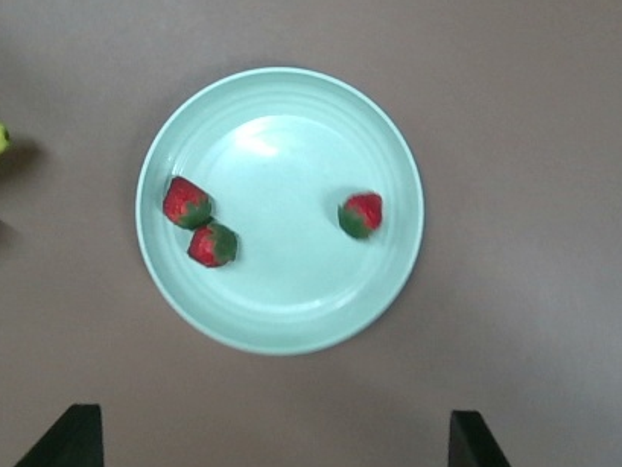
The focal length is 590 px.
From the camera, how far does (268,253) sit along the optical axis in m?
0.43

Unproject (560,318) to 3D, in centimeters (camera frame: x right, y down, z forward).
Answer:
(18.9, 6.5, 44.7)

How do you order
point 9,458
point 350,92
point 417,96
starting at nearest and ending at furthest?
point 350,92, point 417,96, point 9,458

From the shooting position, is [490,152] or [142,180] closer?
[142,180]

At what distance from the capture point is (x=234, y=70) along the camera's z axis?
1.378ft

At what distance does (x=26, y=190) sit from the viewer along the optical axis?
42.8 cm

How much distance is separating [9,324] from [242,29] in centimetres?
27.7

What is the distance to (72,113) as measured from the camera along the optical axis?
0.42 meters

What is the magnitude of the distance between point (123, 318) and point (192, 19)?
224 mm

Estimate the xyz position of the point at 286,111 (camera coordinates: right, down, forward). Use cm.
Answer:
(-1.7, -8.6, 41.7)

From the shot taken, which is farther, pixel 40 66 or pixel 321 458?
pixel 321 458

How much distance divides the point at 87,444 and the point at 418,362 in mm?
337

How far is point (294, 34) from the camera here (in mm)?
418

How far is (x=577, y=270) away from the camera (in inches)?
17.41

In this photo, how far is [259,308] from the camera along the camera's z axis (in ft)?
1.41

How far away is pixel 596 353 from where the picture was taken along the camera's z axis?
1.478 feet

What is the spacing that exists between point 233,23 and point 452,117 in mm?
171

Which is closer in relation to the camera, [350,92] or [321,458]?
[350,92]

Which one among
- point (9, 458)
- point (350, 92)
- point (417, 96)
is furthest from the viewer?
point (9, 458)

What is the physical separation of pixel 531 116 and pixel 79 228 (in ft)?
1.12

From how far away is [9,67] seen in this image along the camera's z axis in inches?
16.38

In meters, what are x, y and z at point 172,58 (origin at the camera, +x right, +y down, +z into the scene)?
(-0.099, -0.125, 0.418)
